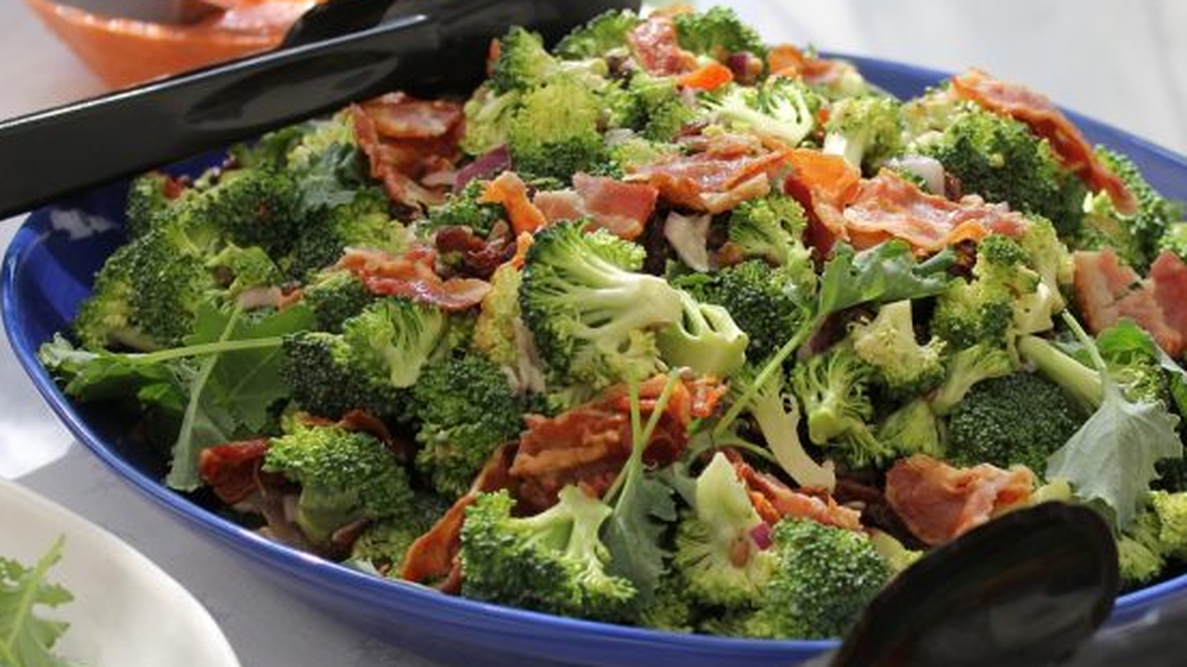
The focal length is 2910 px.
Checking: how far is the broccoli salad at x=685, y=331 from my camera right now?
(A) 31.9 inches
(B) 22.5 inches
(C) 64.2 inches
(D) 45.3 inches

A

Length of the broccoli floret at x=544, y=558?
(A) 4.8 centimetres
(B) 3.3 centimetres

A

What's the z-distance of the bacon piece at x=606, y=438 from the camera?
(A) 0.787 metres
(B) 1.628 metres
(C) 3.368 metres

A

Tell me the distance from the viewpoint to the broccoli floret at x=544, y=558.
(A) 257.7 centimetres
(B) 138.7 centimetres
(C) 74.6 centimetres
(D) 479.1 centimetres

C

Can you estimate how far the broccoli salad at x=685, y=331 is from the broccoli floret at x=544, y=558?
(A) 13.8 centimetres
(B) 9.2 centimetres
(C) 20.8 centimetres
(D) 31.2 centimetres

B

